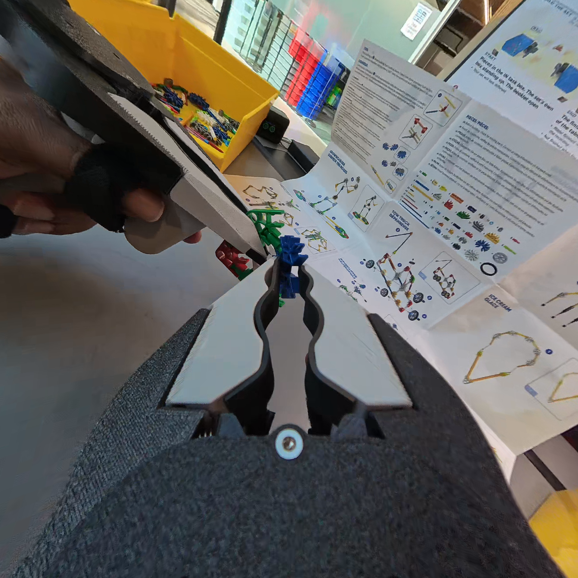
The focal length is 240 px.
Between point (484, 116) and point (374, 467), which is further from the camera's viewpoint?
point (484, 116)

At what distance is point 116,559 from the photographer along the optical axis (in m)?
0.038

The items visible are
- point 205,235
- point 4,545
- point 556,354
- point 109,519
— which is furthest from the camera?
point 556,354

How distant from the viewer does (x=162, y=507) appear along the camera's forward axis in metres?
0.043

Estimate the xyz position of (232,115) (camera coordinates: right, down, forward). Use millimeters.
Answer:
(-117, -363, 507)

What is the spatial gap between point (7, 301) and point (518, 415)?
0.537 meters

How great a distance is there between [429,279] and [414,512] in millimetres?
397

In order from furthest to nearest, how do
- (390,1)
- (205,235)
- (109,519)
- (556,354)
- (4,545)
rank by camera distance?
1. (390,1)
2. (556,354)
3. (205,235)
4. (4,545)
5. (109,519)

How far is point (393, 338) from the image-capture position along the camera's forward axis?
83 mm

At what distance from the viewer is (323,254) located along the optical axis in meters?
0.395

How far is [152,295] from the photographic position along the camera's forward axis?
0.671ft

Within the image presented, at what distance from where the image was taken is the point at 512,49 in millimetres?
322

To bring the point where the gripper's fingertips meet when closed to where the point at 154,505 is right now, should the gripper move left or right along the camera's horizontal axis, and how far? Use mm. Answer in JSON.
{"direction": "left", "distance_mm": 24}

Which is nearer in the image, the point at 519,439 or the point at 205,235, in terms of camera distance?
the point at 205,235

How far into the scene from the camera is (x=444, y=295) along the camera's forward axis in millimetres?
369

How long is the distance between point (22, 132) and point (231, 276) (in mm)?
178

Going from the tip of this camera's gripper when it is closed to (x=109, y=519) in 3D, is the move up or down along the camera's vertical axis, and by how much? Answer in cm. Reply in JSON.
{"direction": "down", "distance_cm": 5.4}

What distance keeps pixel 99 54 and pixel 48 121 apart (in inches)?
1.50

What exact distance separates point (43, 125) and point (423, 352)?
1.456 feet

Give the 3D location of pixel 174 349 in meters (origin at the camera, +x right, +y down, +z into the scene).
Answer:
(-0.037, 0.020, 0.079)

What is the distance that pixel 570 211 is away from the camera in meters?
0.278

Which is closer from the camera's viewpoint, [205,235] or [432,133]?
[205,235]

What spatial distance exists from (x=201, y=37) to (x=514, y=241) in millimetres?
609

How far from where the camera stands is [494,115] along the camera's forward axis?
0.291 metres

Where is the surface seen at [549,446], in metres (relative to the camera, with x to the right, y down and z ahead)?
(0.440, 0.266, 0.409)

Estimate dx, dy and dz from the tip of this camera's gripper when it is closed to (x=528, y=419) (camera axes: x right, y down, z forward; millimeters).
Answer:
(314, 185, 165)

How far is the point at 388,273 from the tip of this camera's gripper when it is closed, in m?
0.321
